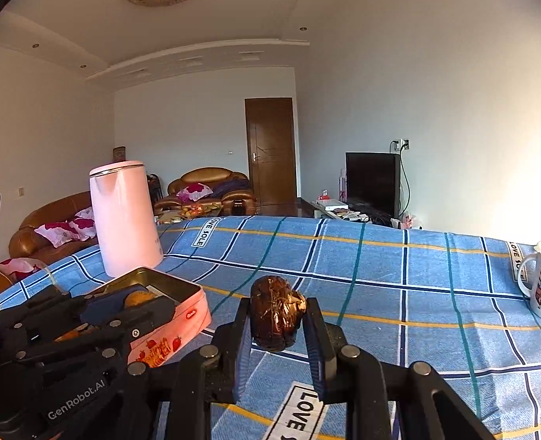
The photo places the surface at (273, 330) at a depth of 9.6 centimeters.
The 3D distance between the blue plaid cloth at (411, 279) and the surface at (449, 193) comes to 118.7 centimeters.
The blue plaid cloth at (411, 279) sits 30.5 centimeters from the camera.
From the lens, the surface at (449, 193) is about 111.1 centimeters away.
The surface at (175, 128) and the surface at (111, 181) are 424.0 centimeters apart.
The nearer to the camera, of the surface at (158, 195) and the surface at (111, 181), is the surface at (111, 181).
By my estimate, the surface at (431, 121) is 115.9 centimeters from the camera.
